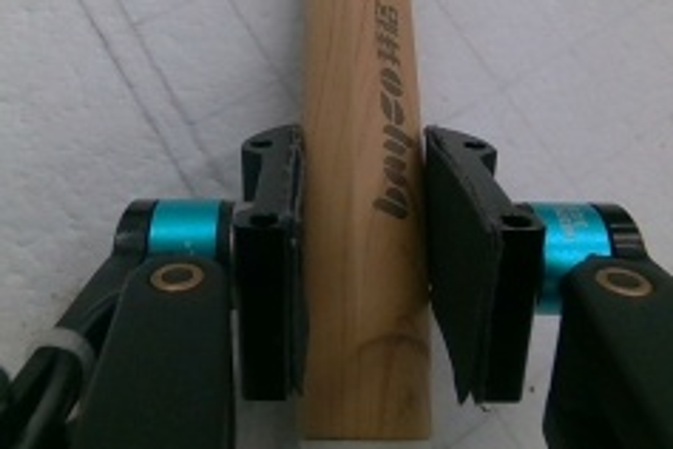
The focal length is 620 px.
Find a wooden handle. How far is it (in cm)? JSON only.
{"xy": [364, 402], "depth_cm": 7.7}
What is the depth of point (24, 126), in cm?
11.4
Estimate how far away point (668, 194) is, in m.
0.126
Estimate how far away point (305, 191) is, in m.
0.089
